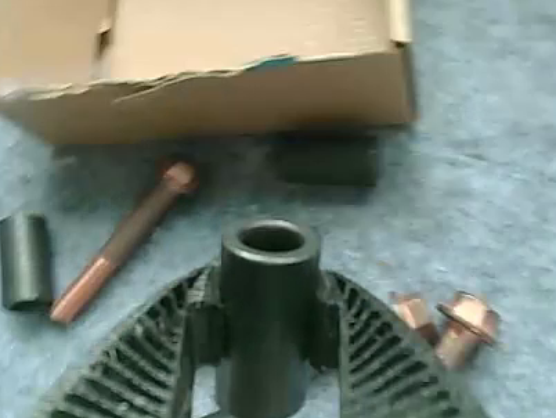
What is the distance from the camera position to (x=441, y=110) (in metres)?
0.222

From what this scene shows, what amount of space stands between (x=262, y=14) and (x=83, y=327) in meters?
0.139

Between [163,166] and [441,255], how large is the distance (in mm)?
111

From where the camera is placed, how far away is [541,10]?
0.733 ft

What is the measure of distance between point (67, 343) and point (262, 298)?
144 millimetres

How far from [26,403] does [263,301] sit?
153mm

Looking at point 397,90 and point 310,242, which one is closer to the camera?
point 310,242

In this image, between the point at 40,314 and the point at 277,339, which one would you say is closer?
the point at 277,339

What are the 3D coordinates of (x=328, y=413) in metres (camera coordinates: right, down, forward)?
(0.016, 0.064, 0.201)

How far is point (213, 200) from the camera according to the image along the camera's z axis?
23.5 cm

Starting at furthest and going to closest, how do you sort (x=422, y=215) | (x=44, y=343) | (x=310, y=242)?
1. (x=44, y=343)
2. (x=422, y=215)
3. (x=310, y=242)

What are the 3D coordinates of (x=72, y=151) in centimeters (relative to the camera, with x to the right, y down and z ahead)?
(-8.4, -2.4, 25.8)

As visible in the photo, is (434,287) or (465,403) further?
(434,287)

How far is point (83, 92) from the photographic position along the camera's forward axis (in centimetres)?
20.6

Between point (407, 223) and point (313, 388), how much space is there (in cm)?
6.2

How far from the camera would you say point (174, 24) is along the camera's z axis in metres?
0.262

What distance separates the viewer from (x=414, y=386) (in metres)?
0.094

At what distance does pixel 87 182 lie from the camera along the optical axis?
0.251 metres

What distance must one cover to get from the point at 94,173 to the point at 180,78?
73 millimetres

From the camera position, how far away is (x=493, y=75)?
8.69 inches

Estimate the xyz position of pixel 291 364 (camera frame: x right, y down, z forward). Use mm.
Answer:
(3, 29, 120)

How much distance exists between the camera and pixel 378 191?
0.719 feet

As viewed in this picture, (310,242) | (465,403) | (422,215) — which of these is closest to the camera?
(465,403)
